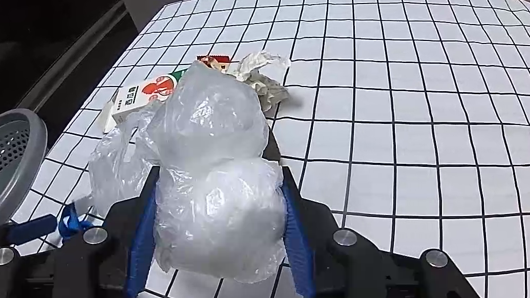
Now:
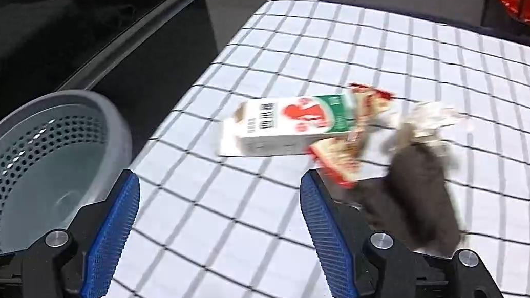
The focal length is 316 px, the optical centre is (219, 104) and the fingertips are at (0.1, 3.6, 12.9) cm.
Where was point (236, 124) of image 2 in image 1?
[112, 107]
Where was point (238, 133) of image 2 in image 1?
[113, 113]
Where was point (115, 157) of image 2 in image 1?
[32, 151]
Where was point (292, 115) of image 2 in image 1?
[150, 91]
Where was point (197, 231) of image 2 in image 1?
[84, 188]
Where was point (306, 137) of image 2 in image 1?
[155, 104]
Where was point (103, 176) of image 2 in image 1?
[24, 162]
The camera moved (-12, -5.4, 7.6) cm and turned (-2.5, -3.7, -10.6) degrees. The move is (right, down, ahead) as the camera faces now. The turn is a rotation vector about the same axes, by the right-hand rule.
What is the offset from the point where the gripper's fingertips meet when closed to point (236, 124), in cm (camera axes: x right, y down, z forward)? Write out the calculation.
In image 1: (112, 107)
Lens distortion: small
Without the rotation = (112, 107) rotated by (2.5, 3.7, 10.6) degrees = (137, 76)
Parallax in x = 137 − 236 = -99 px
Pixels from centre = 137 − 219 = -82 px
Depth = (focal length × move right − pixels from centre × move ahead) / parallax = (316 × (-12) − (-82) × 7.6) / (-99) = (-3792 − (-623.2)) / (-99) = -3168.8 / (-99) = 32.0 cm
Right of the camera = (x − centre x) × depth / focal length = (236 − 219) × 32.0 / 316 = 1.7 cm
Down from the camera = (y − centre y) × depth / focal length = (124 − 104) × 32.0 / 316 = 2.0 cm
From the fingertips = (right, down, depth) − fingertips = (1.7, 2.0, 32.0) − (0.1, 3.6, 12.9) = (1.6, -1.6, 19.1) cm
Is that point where the fingertips would close? no
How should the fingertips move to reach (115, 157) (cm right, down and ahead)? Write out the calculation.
In image 1: (32, 151)
Lens distortion: too large to triangulate
Estimated depth ≈ 29.2 cm
Right of the camera ≈ -10.1 cm
Down from the camera ≈ 5.2 cm
From the fingertips = (right, down, depth) − fingertips = (-10.1, 5.2, 29.2) − (0.1, 3.6, 12.9) = (-10.2, 1.6, 16.3) cm
Is that point where the fingertips would close? no
